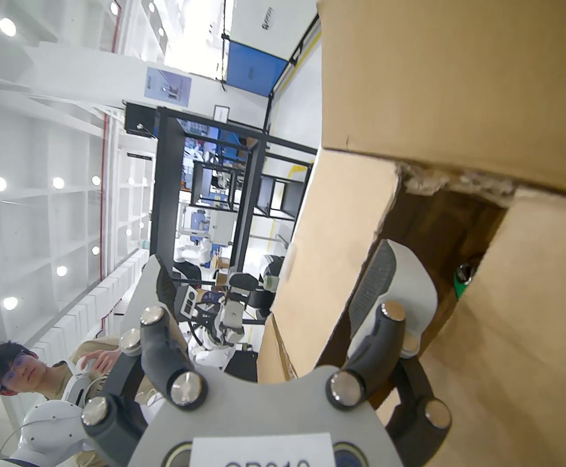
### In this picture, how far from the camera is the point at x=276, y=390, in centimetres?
Roughly 5.8 cm.

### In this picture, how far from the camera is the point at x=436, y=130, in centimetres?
Roughly 8.8 cm.

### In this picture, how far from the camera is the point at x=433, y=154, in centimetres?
Roughly 9.2 cm.

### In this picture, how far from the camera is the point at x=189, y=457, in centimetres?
Roughly 4.7 cm.

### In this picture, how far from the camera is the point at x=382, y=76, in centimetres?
Roughly 11.4 cm.

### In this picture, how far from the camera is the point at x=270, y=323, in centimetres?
Roughly 30.4 cm.

